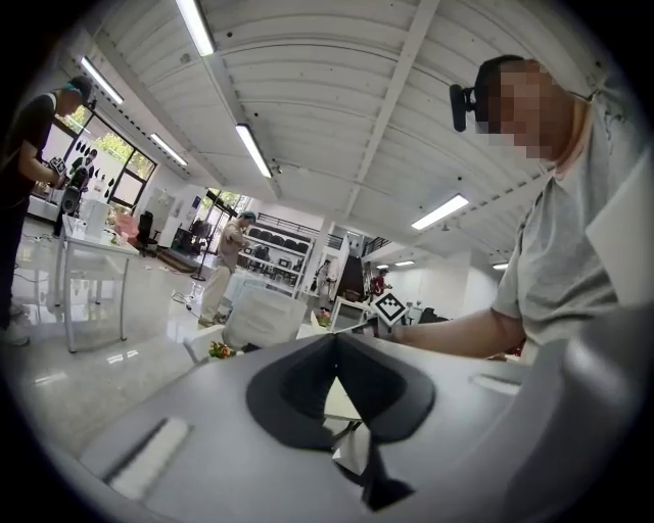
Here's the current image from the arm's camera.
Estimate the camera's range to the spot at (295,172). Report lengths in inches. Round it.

114 inches

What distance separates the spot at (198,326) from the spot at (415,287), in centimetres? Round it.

548 centimetres

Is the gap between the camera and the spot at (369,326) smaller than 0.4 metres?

Yes

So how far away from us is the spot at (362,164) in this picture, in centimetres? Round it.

198 centimetres

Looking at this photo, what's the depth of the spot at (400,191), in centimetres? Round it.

252 centimetres

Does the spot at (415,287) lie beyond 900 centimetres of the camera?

No

